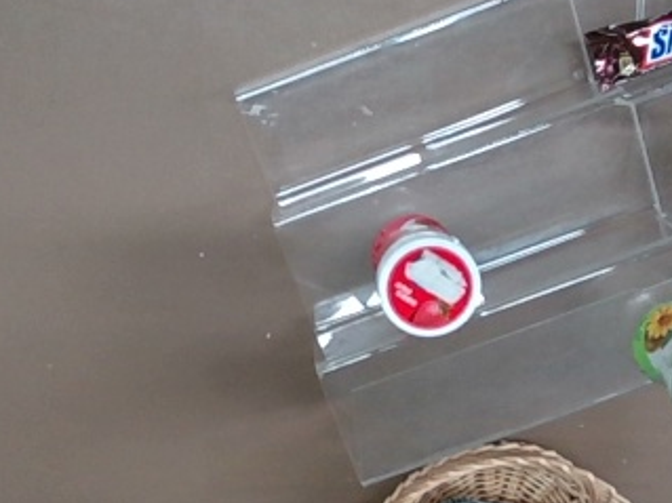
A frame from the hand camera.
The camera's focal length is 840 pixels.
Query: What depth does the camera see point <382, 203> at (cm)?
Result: 57.5 cm.
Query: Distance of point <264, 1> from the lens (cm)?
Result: 55.5 cm.
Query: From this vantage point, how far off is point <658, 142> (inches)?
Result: 22.6 in.
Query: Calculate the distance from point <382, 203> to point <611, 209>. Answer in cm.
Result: 16.3 cm.
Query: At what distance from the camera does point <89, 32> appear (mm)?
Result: 561 mm.
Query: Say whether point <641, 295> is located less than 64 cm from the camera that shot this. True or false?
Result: True.
